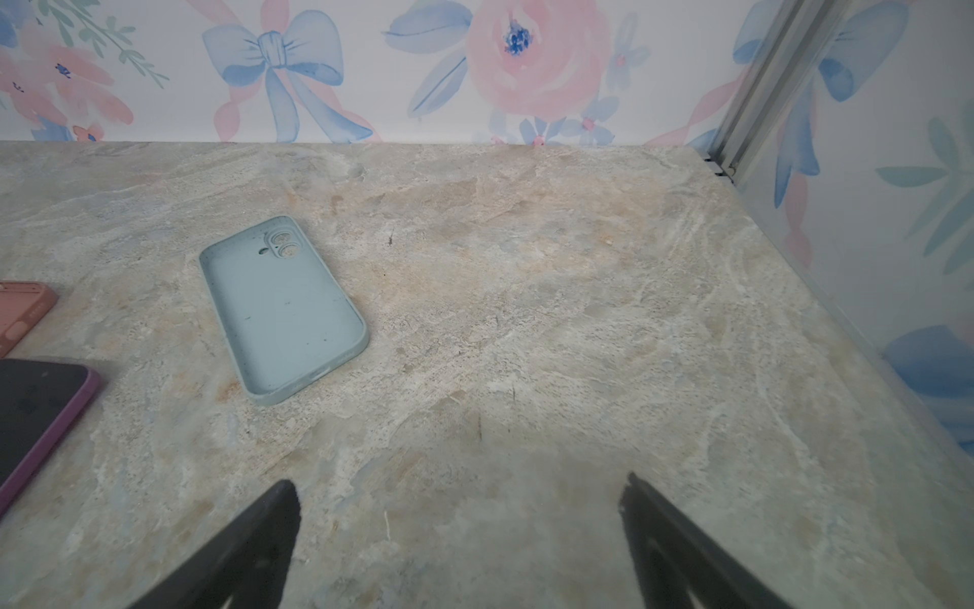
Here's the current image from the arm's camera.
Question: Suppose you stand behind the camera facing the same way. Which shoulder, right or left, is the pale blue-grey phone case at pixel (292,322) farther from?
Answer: right

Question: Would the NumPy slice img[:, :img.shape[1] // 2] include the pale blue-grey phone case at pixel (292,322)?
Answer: yes

